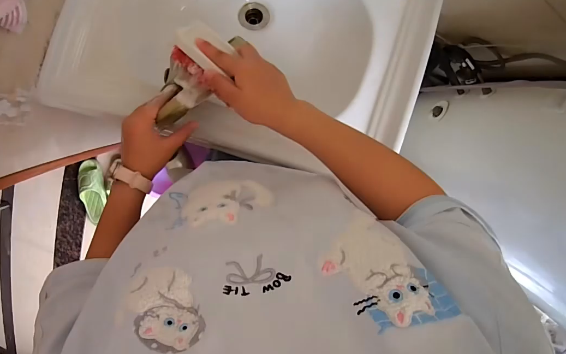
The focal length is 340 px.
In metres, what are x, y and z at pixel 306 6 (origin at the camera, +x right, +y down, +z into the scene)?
(0.049, -0.321, 0.567)

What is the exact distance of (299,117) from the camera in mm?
359

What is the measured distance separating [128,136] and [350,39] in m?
0.41

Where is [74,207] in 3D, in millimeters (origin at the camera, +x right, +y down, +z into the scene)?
(-876, 109, 1211)

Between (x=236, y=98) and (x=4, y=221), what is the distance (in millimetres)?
1534

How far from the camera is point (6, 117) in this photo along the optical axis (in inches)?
13.33

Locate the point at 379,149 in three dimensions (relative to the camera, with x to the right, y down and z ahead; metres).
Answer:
(0.104, -0.031, 0.348)

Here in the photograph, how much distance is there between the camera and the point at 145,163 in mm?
380

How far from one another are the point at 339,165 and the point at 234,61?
17.1 cm

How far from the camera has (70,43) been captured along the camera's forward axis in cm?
44.1

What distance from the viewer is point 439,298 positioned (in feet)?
0.64

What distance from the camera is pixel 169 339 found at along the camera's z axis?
0.18 metres

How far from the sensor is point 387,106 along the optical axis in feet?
1.78

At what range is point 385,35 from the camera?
53.5 centimetres

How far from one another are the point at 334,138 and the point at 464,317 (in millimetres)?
227

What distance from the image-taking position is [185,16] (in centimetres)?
54.3

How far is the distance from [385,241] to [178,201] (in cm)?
22.6
